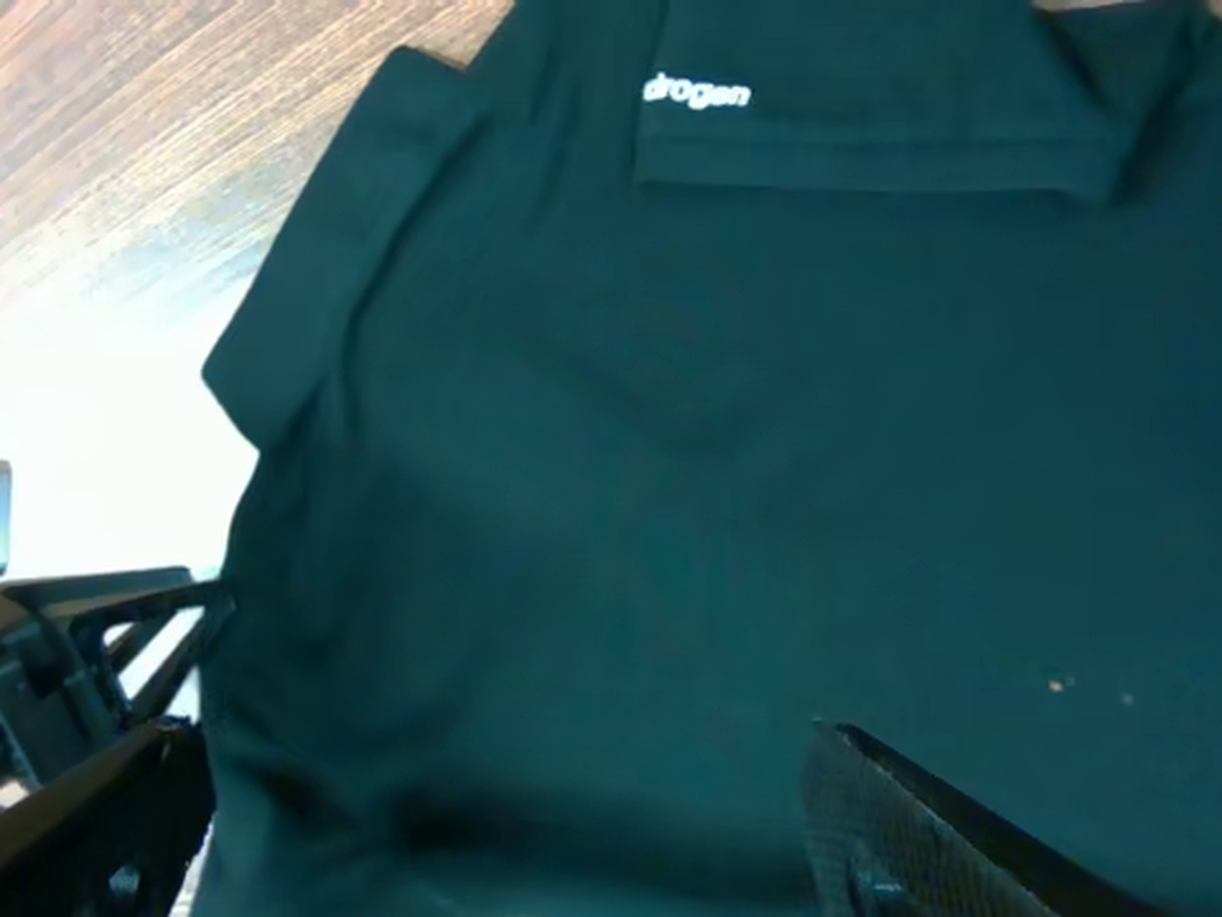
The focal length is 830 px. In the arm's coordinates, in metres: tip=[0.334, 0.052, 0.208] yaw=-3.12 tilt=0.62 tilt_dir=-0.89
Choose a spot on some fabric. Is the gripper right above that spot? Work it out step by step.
Fabric: pixel (770, 378)
Where the gripper would land: (751, 580)
Gap right in the picture ≈ 0.008 m
Gap up in the picture ≈ 0.072 m
Picture right, in the arm's axes = (cos(yaw), sin(yaw)) = (cos(-3.12), sin(-3.12)) = (-1.000, -0.022)
Picture up, in the arm's axes = (-sin(yaw), cos(yaw)) = (0.022, -1.000)
Move = gap right * picture right + gap up * picture up = 0.008 * (-1.000, -0.022) + 0.072 * (0.022, -1.000) = (-0.006, -0.072) m
Goal = tip + move = (0.334, 0.052) + (-0.006, -0.072) = (0.328, -0.020) m
Length of the move = sqrt((-0.006)^2 + (-0.072)^2) = 0.072 m
Lined up (within 0.02 m)? 0.072 >= 0.02, so no
